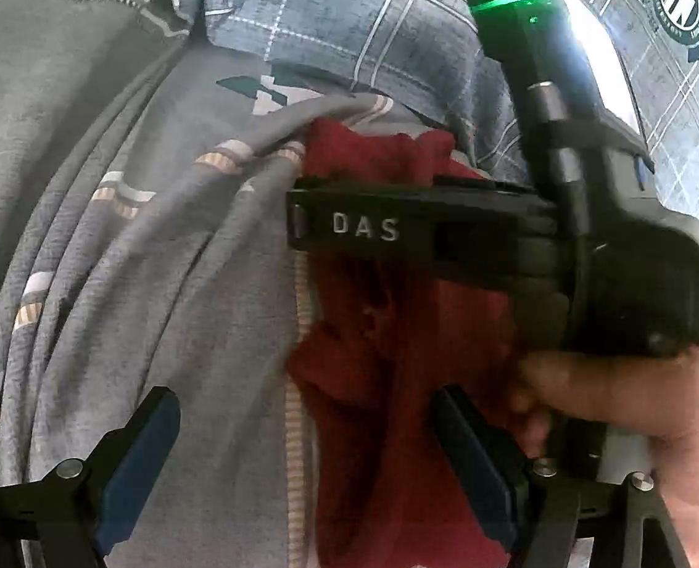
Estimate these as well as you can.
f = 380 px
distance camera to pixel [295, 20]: 24 centimeters
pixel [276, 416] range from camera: 13 centimeters
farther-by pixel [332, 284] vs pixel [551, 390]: 6 centimeters
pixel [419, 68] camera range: 26 centimeters
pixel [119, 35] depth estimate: 13 centimeters
